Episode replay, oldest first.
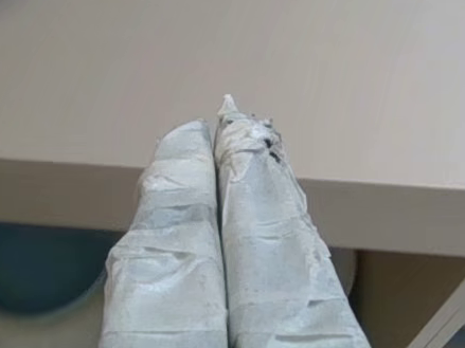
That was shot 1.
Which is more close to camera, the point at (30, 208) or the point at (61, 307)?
point at (30, 208)
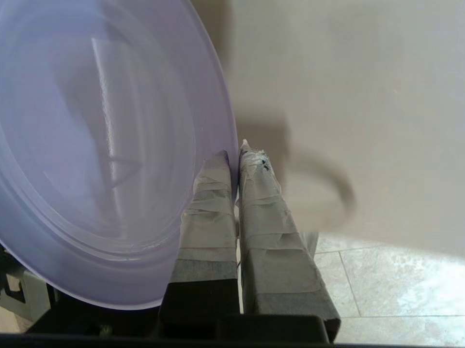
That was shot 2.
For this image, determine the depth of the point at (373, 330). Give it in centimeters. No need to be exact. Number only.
136
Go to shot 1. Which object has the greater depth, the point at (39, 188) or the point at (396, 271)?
point at (396, 271)
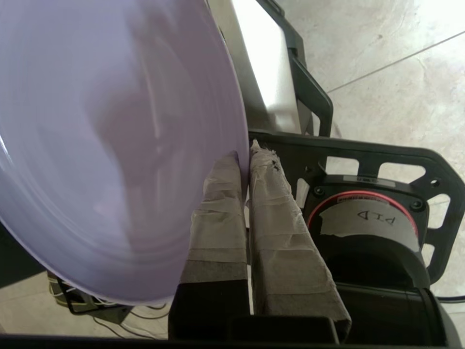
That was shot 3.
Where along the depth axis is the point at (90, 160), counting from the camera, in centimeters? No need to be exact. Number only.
21
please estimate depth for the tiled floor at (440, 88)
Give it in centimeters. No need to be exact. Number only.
61
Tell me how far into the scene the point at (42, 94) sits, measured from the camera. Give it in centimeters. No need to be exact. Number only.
19
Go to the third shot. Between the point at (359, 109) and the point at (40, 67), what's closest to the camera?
point at (40, 67)
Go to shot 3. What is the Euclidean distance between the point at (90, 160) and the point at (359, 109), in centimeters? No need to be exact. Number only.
61
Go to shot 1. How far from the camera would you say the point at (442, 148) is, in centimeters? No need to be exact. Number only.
41
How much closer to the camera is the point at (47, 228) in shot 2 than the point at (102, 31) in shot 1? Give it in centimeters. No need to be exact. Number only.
24
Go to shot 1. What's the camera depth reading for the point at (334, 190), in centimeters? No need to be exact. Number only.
40
